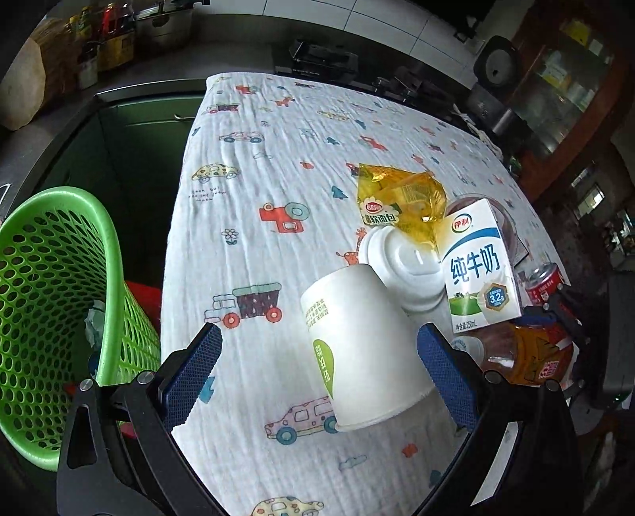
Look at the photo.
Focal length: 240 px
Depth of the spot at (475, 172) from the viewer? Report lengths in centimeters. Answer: 41.8 centimeters
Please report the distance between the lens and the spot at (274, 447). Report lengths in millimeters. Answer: 116 millimeters
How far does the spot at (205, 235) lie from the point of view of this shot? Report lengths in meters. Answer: 0.178 meters
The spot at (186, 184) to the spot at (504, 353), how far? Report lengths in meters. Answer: 0.313 meters
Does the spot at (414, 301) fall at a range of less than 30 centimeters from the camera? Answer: Yes
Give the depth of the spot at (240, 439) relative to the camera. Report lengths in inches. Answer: 4.5 inches
